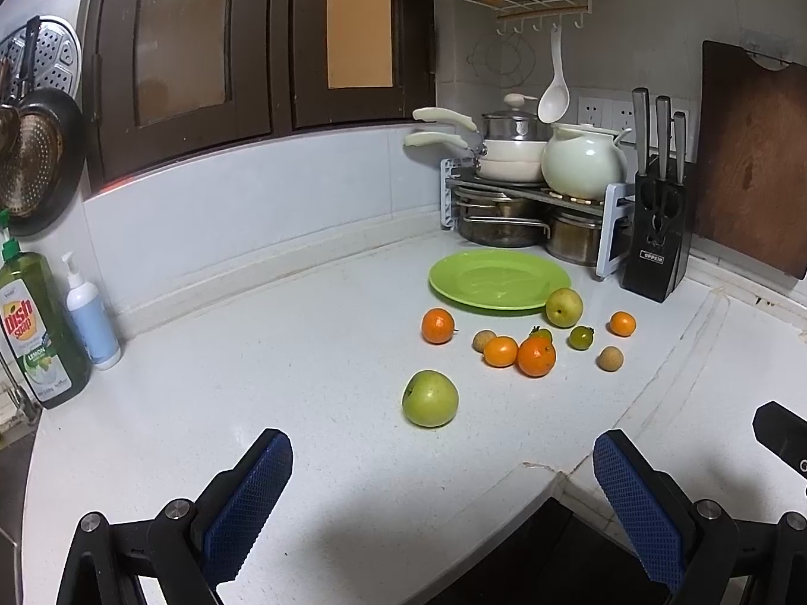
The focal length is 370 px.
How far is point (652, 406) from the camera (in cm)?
33.3
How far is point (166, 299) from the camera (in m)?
0.49
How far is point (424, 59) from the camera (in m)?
0.70
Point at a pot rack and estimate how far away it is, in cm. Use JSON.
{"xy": [525, 186], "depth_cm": 65.8}
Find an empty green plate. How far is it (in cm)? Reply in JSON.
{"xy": [495, 281], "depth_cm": 58.4}
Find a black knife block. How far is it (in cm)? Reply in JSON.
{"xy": [658, 234], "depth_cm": 49.7}
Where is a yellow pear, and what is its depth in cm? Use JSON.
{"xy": [564, 307], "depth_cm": 44.7}
